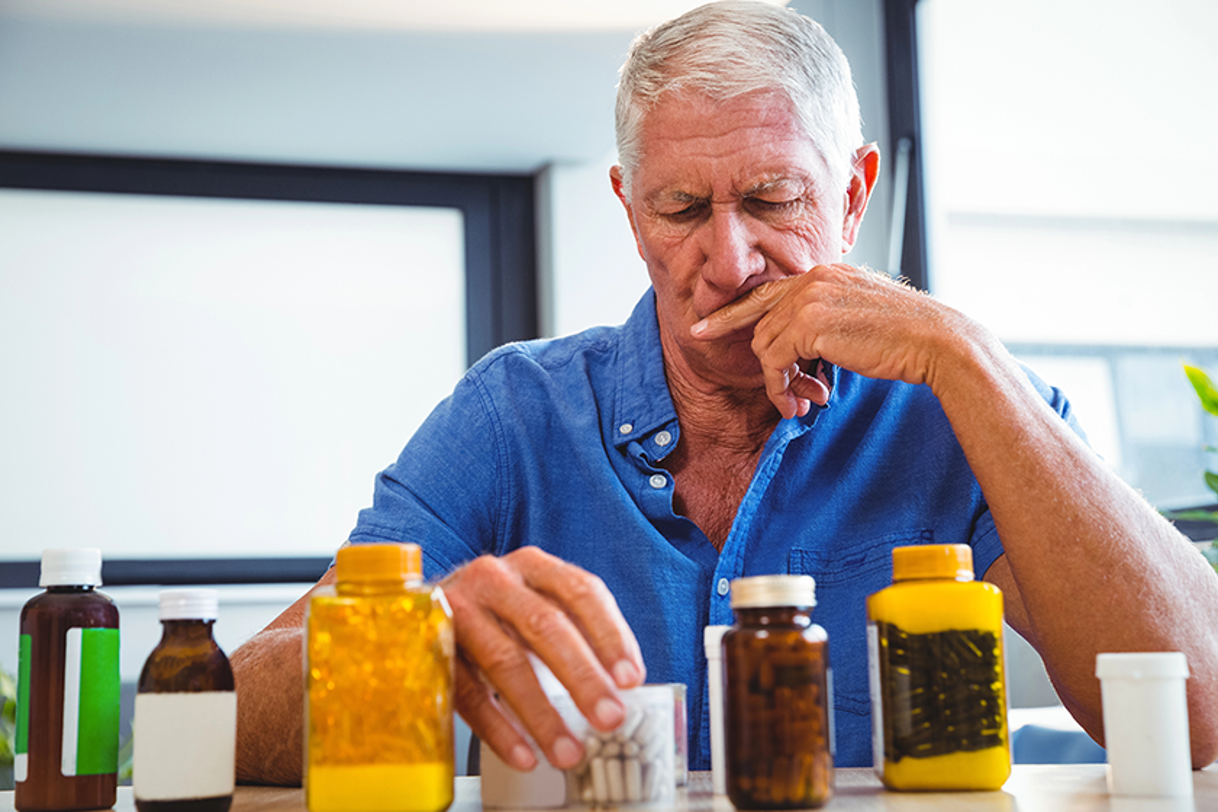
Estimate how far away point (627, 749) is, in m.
0.622
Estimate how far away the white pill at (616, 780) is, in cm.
62.2
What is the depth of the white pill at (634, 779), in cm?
62.2
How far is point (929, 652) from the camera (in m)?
0.662
